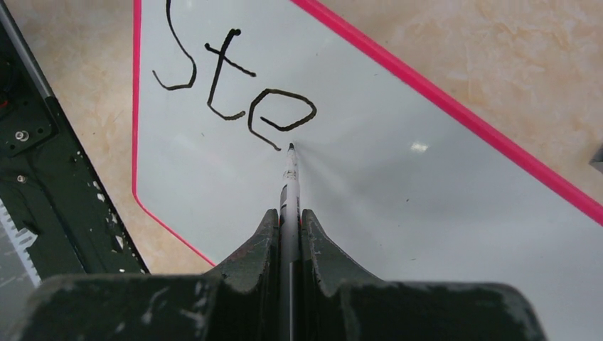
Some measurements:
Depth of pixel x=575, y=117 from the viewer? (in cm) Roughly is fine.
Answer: about 37 centimeters
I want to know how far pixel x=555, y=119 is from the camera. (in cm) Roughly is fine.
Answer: about 37 centimeters
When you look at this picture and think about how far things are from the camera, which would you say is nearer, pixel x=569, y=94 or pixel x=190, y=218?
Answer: pixel x=190, y=218
